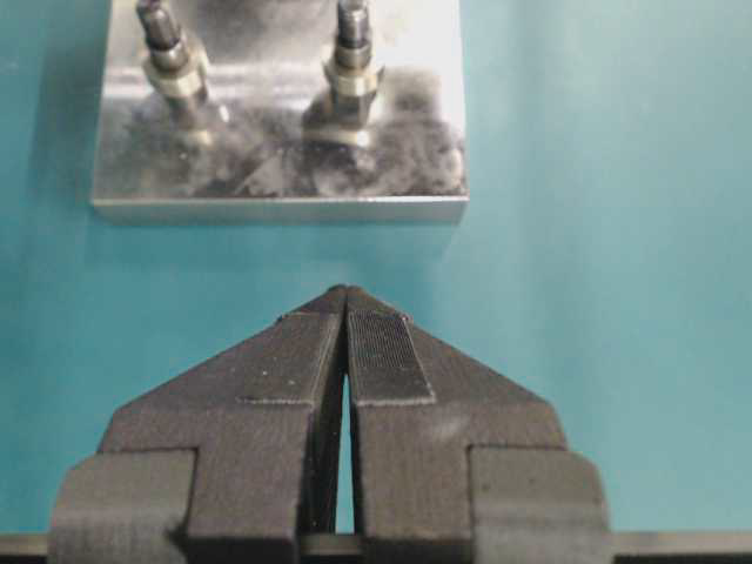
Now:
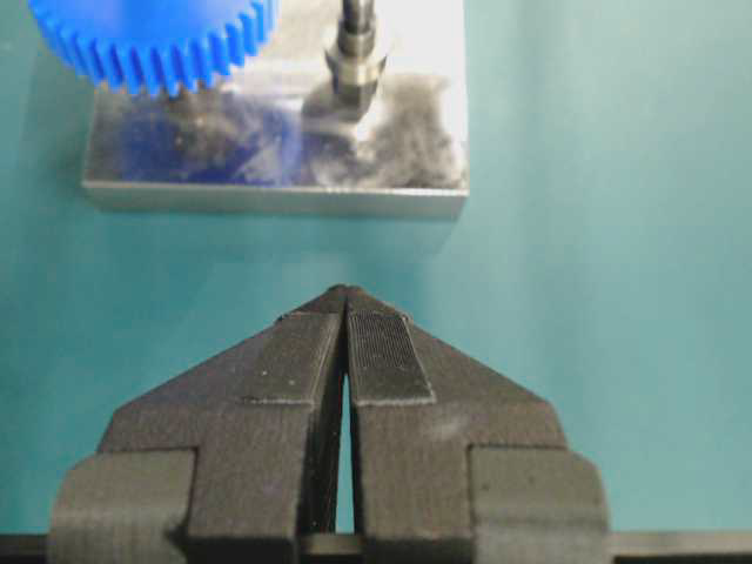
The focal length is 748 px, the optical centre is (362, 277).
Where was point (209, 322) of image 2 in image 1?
[219, 332]
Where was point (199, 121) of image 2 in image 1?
[202, 136]
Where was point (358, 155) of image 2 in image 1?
[359, 165]
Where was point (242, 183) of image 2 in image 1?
[247, 196]
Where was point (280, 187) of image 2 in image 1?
[283, 199]
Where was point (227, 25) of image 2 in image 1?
moved
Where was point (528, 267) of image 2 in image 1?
[529, 268]
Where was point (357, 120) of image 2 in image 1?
[357, 129]
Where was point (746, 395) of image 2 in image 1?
[747, 389]
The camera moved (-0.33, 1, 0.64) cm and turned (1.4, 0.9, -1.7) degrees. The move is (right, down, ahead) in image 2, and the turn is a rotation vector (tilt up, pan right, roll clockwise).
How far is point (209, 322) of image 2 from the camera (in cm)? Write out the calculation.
In image 1: (219, 332)
Lens distortion: small
Corrected for the turn = (219, 332) rotated by (-1.4, -0.9, 1.7) degrees = (205, 346)
Shift in y = 346 - 322 = 24 px
Pixels from centre = 346 - 277 = 69 px
Depth = (focal length × move down - pixels from centre × move ahead) / shift = (748 × 1 - 69 × 0.64) / 24 = (748 - 44.16) / 24 = 703.84 / 24 = 29.3 cm
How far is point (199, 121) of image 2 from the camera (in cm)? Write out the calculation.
In image 1: (202, 136)
Lens distortion: small
Corrected for the turn = (202, 136) rotated by (-1.4, -0.9, 1.7) degrees = (194, 150)
Shift in y = 150 - 121 = 29 px
Pixels from centre = 150 - 277 = -127 px
Depth = (focal length × move down - pixels from centre × move ahead) / shift = (748 × 1 - (-127) × 0.64) / 29 = (748 - (-81.28)) / 29 = 829.28 / 29 = 28.6 cm
